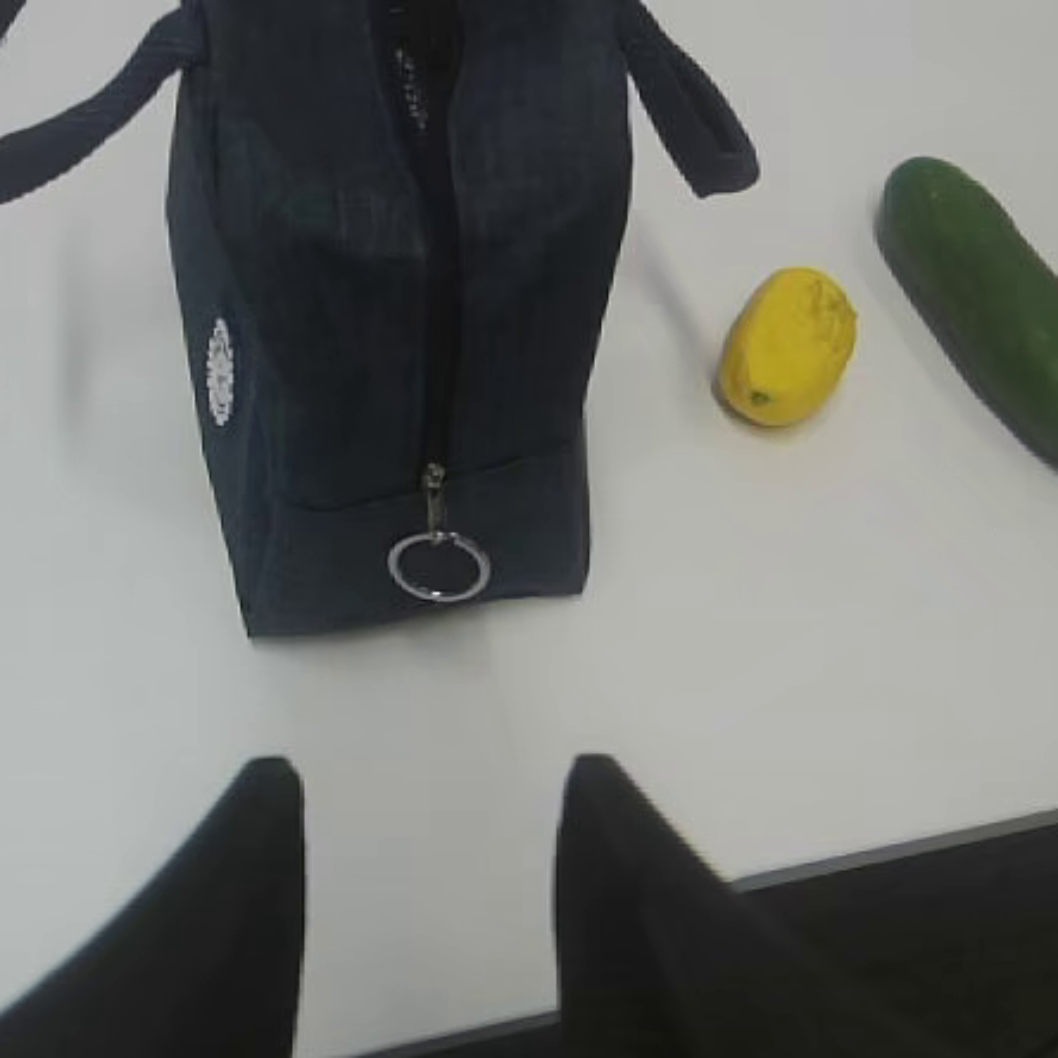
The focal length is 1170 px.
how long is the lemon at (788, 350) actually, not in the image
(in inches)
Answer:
2.8 inches
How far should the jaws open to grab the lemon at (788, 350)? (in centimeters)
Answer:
4.8 centimeters
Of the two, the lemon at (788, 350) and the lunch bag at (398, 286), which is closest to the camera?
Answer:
the lunch bag
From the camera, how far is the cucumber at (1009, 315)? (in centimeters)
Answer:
50.2 centimeters
